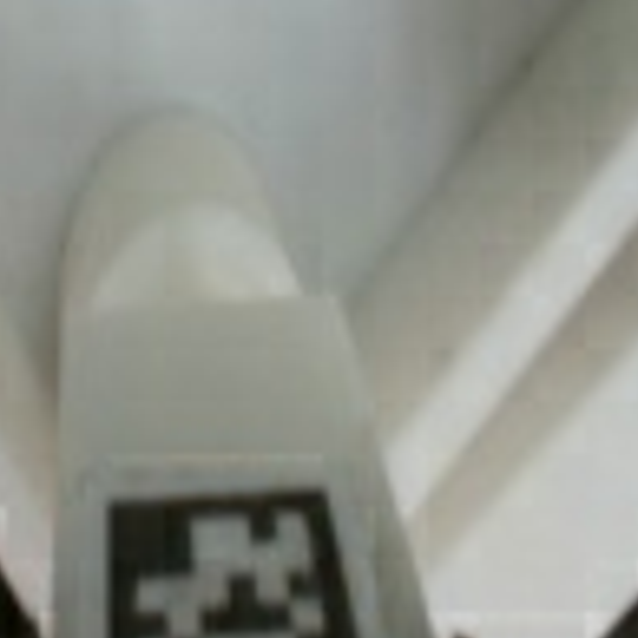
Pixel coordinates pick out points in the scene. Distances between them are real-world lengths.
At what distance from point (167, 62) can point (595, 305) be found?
62 millimetres

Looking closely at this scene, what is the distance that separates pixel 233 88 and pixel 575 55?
52 millimetres

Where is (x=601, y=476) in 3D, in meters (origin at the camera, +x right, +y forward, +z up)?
(0.038, 0.151, -0.012)

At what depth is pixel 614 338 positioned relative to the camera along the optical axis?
0.489 ft

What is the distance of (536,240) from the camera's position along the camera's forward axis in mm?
153

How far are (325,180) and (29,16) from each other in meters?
0.048

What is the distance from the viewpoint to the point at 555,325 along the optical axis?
0.147 m

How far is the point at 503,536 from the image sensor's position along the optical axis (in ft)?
0.491

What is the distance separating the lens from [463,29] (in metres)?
0.163

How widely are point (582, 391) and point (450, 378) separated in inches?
0.69

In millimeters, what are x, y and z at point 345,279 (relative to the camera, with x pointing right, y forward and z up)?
(4, 166, 4)

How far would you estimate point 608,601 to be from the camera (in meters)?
0.155

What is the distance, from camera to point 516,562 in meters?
0.151

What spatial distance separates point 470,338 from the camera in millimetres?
150

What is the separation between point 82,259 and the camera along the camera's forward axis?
0.139m

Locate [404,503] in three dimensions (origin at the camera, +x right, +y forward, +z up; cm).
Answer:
(1.1, 14.7, -1.4)

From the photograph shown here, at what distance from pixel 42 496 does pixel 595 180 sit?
8.0 cm

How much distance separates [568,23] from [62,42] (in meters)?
0.079
